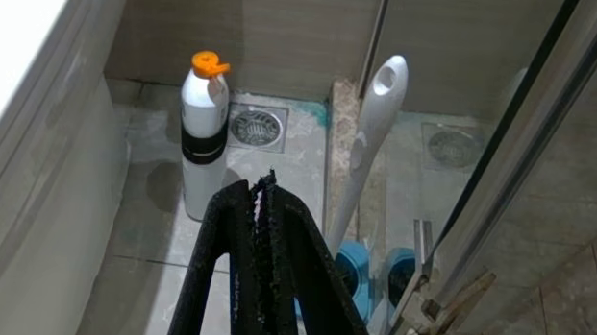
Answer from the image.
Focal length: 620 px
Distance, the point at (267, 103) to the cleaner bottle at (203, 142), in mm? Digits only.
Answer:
289
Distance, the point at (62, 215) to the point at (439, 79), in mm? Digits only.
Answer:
576
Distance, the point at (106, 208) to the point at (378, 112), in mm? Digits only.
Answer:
468
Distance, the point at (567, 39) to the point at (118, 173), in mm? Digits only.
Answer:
685
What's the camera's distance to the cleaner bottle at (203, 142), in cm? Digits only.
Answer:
74.6
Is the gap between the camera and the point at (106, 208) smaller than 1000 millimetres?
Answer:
yes
